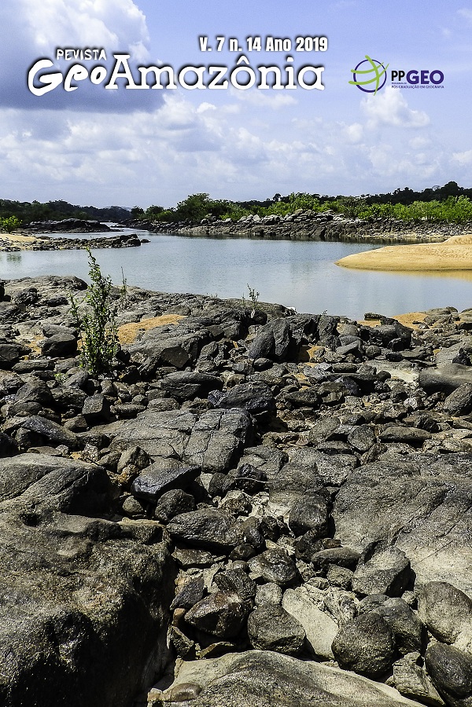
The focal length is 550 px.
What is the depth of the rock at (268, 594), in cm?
523.8
